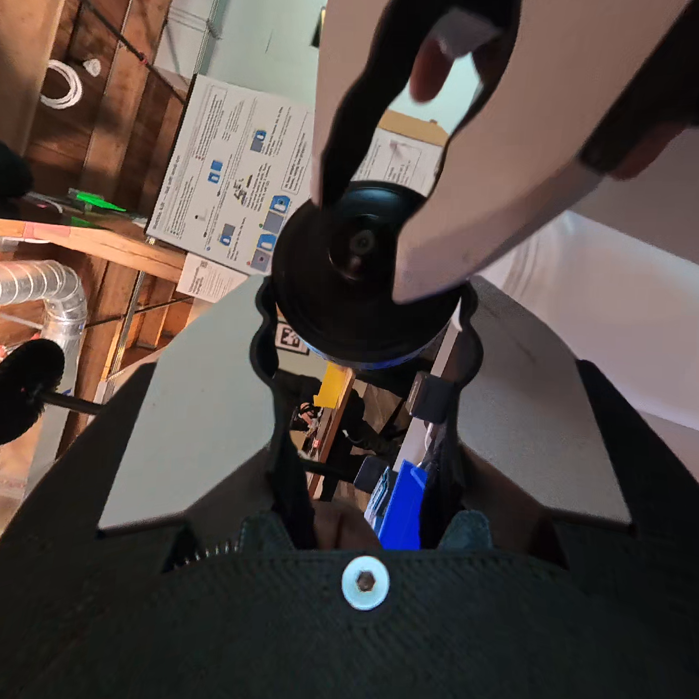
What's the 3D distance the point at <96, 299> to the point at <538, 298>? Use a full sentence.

The real-world distance between the point at <96, 299> and the point at <538, 298> is approximately 5097 mm.

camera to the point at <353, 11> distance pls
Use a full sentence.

From the look of it, the point at <353, 11> is 86 mm from the camera.

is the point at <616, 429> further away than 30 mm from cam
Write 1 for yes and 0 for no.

1

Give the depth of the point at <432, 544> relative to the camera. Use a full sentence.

The camera is separated from the point at <432, 544> by 479 mm.

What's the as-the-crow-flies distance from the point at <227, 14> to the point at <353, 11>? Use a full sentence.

As the crow flies, the point at <227, 14> to the point at <353, 11> is 5506 mm.

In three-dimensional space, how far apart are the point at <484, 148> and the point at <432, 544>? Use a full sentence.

The direct distance between the point at <484, 148> and the point at <432, 544> works out to 486 mm.

